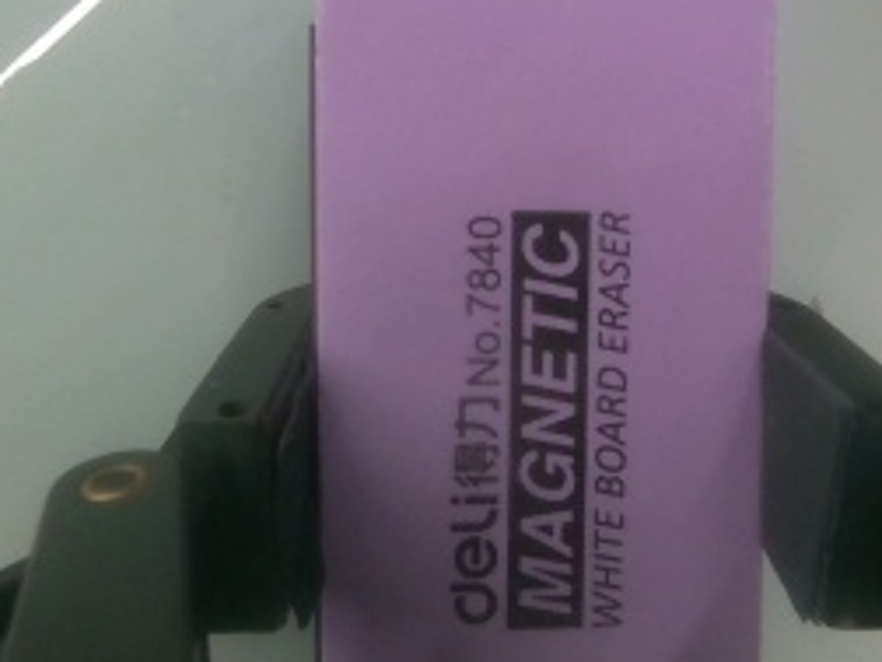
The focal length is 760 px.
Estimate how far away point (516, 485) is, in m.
0.086
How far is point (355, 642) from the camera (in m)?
0.086
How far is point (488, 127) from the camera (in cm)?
8.5
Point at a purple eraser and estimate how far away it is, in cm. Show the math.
Position in the image: (540, 75)
Opposite edges: (320, 315), (764, 315)
Apparent size = 764 - 320 = 444 px
Physical size ≈ 5.1 cm
Depth = focal length × physical size / apparent size = 760 × 5.1 / 444 = 8.7 cm
